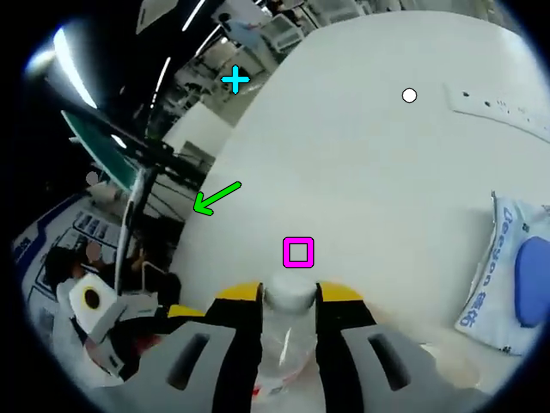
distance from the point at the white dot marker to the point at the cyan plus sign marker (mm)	4576
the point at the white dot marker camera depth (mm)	164
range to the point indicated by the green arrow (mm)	378
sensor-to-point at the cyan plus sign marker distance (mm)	3555
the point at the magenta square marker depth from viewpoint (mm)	182
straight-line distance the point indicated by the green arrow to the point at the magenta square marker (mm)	292
